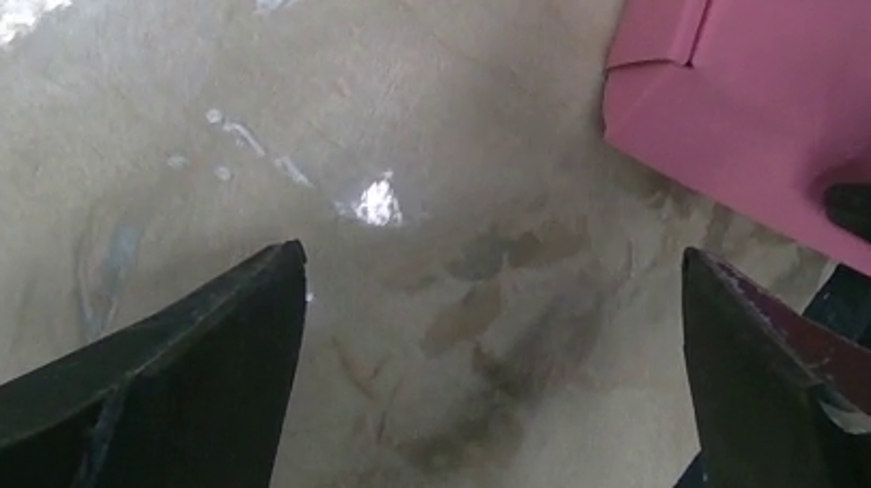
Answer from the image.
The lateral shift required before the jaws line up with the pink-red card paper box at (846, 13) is eight centimetres to the right.
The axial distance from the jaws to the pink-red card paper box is six centimetres.
